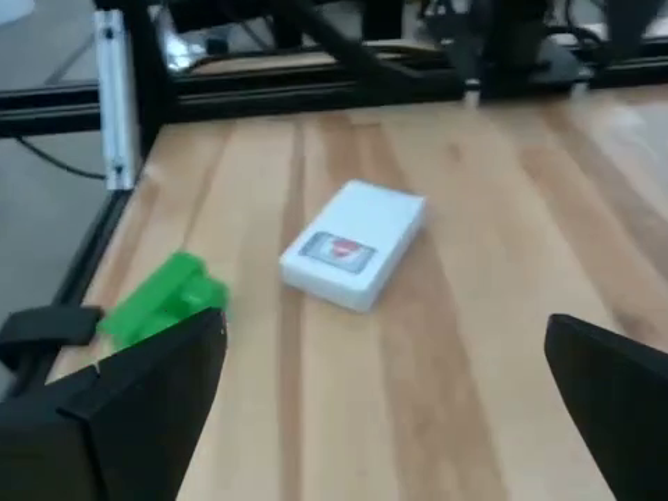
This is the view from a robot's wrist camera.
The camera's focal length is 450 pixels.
The camera's distance to the spot at pixel <464, 170> comes out to 368 mm.
From the lens, the spot at pixel <404, 212> is about 305 mm away.
A string stretched from the spot at pixel <611, 319> to the spot at pixel <153, 228> would measure 312 mm.
The spot at pixel <611, 319> is at a depth of 252 mm.
The distance between the lens and the spot at pixel <436, 260> is 297 mm.
Looking at the spot at pixel <180, 426> and the spot at pixel <153, 228>, the camera sits closer to the spot at pixel <180, 426>.
